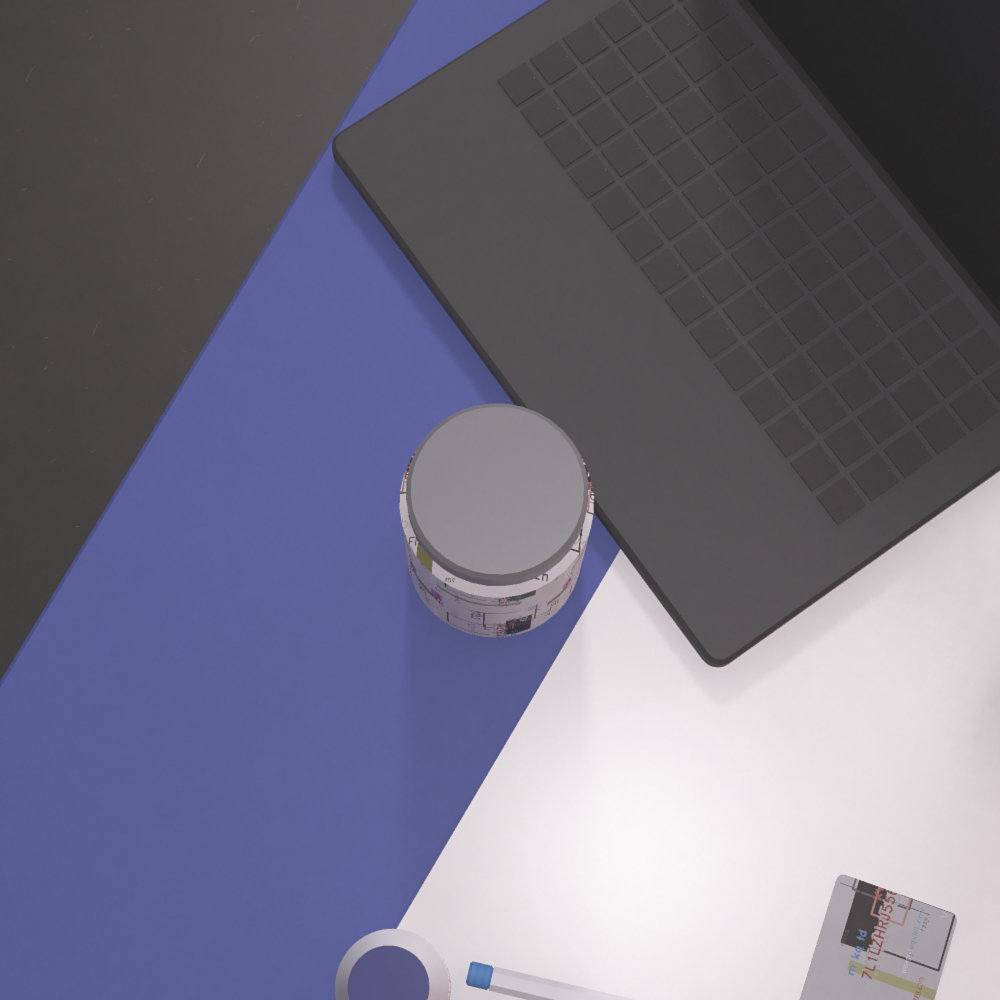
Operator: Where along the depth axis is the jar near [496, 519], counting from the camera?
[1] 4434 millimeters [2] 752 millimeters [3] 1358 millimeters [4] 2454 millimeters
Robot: 2
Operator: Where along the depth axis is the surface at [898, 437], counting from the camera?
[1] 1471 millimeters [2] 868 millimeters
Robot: 2
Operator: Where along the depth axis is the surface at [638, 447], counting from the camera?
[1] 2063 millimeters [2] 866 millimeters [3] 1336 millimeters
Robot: 2
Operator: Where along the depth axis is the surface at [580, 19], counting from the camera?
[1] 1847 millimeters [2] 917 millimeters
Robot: 2
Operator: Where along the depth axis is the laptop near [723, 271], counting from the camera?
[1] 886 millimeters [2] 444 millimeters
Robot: 1
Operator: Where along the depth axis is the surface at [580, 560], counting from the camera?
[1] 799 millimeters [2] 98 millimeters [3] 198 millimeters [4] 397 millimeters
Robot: 1
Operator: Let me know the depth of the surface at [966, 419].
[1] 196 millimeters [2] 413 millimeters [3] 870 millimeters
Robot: 3
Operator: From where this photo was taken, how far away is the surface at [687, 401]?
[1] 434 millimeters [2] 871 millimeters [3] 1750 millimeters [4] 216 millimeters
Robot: 2
